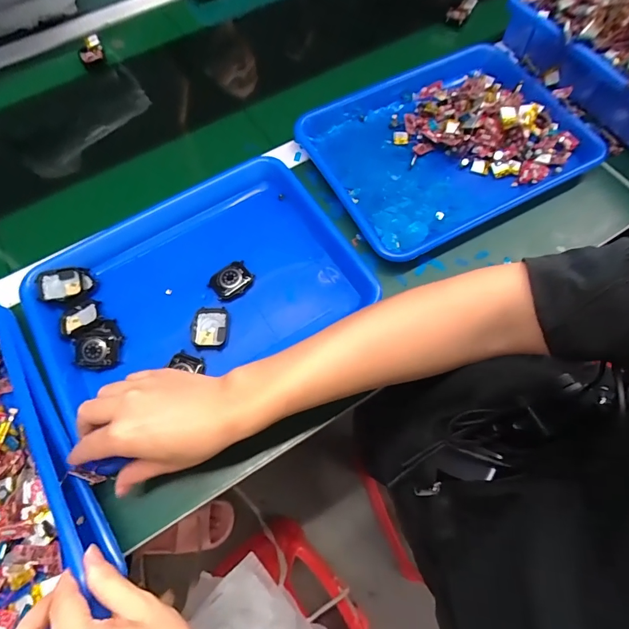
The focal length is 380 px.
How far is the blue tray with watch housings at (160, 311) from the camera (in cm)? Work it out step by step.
Edge pixels: (42, 363), (332, 223)
True span ≈ 36.4 cm
Span in the image = √((332 - 42)² + (363 - 223)²) = 322 px
Distance = focal length · true span / span in the image = 380 · 36.4 / 322 = 43.0 cm
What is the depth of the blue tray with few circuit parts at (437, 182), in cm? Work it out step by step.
Edge pixels: (339, 200), (550, 92)
True span ≈ 31.5 cm
Span in the image = √((550 - 339)² + (200 - 92)²) = 237 px
Distance = focal length · true span / span in the image = 380 · 31.5 / 237 = 50.5 cm
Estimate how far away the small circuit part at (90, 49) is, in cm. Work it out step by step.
Edge pixels: (85, 37), (95, 63)
True span ≈ 4.5 cm
Span in the image = √((95 - 85)² + (63 - 37)²) = 28 px
Distance = focal length · true span / span in the image = 380 · 4.5 / 28 = 61.1 cm
